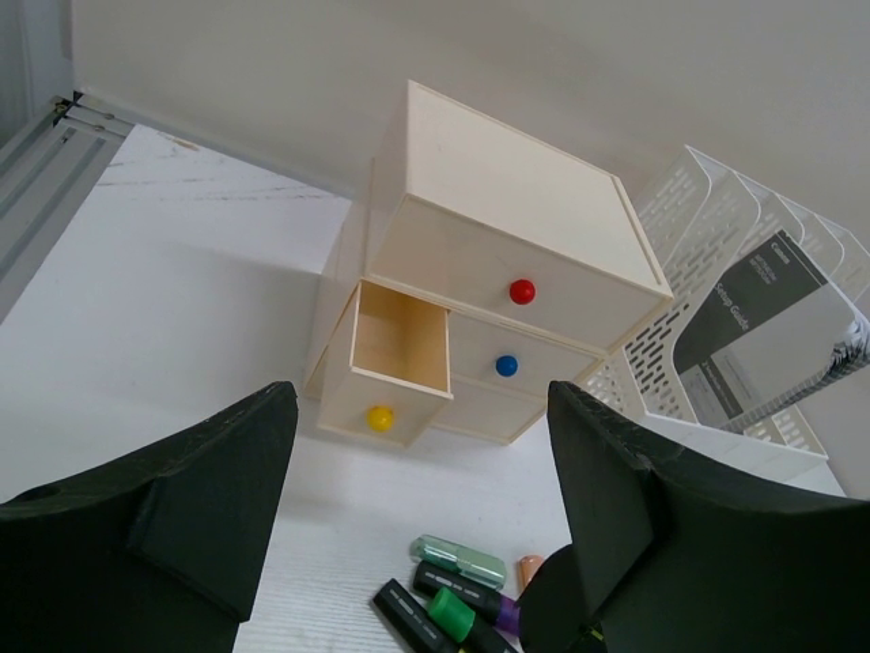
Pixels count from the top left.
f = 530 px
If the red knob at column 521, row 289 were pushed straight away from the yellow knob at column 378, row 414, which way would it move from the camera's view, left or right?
right

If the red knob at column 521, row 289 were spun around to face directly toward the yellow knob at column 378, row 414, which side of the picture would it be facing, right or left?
left

